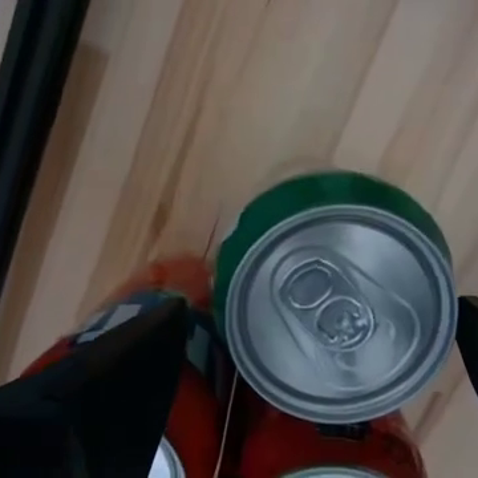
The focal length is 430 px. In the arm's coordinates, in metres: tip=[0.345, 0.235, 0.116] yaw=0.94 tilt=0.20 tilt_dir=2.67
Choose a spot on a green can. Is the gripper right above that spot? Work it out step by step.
Green can: pixel (340, 312)
Spot straight below the gripper: (317, 318)
Offset right in the image ~ 0.005 m
Offset up in the image ~ 0.005 m
Image right, in the arm's axes = (cos(yaw), sin(yaw)) = (cos(0.94), sin(0.94)) = (0.590, 0.808)
Image up, in the arm's axes = (-sin(yaw), cos(yaw)) = (-0.808, 0.590)
Move = offset right * image right + offset up * image up = 0.005 * (0.590, 0.808) + 0.005 * (-0.808, 0.590) = (-0.001, 0.007) m
Target = tip + move = (0.345, 0.235) + (-0.001, 0.007) = (0.344, 0.242) m
Length of the move = sqrt((-0.001)**2 + 0.007**2) = 0.007 m
Lined up (within 0.02 m)? 0.007 < 0.02, so yes
